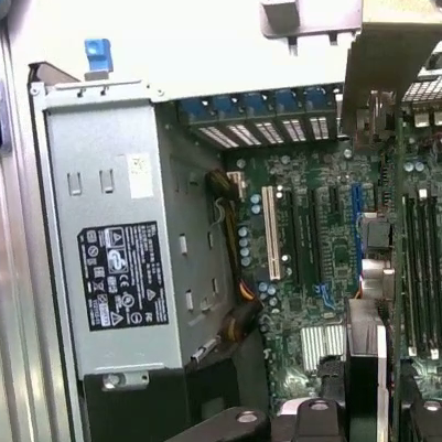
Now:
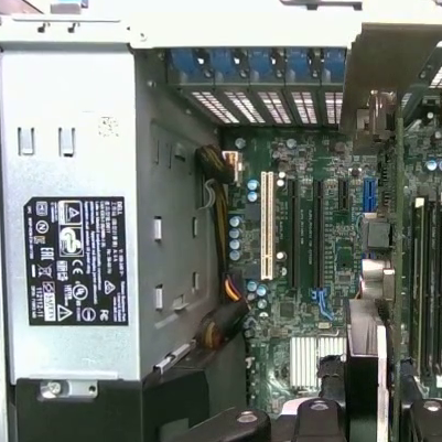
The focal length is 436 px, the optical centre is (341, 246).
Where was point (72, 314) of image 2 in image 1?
[123, 319]
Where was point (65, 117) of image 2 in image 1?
[104, 161]
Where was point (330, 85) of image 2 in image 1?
[313, 112]
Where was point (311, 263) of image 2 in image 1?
[312, 262]
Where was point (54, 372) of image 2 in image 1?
[113, 366]
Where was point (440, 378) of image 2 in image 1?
[434, 351]
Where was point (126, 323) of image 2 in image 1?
[167, 322]
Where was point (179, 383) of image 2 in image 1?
[212, 368]
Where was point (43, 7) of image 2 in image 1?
[79, 76]
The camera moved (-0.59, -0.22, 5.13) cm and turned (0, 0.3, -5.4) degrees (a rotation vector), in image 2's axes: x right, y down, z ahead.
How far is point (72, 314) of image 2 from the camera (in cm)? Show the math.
In image 1: (123, 319)
Lens distortion: small
With the camera's turn undone = (123, 319) rotated by (0, -0.3, 5.4) degrees = (114, 298)
Disparity in x = 114 - 72 = 42 px
Pixels from centre = 114 - 341 = -227 px
Depth = (focal length * move right - pixels from centre * move ahead) / disparity = (436 * (-0.59) - (-227) * 5.13) / 42 = (-257.24 - (-1164.51)) / 42 = 907.27 / 42 = 21.6 cm
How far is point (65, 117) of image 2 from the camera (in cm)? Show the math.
In image 1: (104, 161)
Lens distortion: small
With the camera's turn undone = (104, 161) rotated by (0, -0.3, 5.4) degrees = (110, 139)
Disparity in x = 110 - 65 = 45 px
Pixels from centre = 110 - 341 = -231 px
Depth = (focal length * move right - pixels from centre * move ahead) / disparity = (436 * (-0.59) - (-231) * 5.13) / 45 = (-257.24 - (-1185.03)) / 45 = 927.79 / 45 = 20.6 cm
